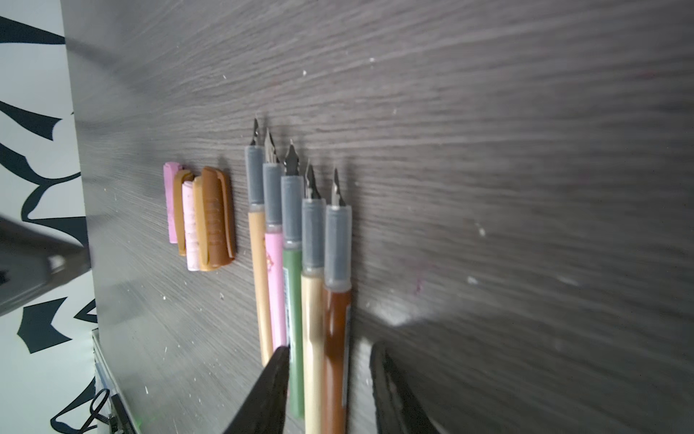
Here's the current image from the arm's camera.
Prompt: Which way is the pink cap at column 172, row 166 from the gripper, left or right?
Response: left

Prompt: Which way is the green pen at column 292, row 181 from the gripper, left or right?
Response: left

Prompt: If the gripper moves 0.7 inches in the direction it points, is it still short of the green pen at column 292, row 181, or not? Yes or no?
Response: Yes

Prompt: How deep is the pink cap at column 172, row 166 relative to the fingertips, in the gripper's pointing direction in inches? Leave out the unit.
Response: 4.6

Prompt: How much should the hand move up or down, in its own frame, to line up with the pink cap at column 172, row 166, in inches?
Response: up: 1.6

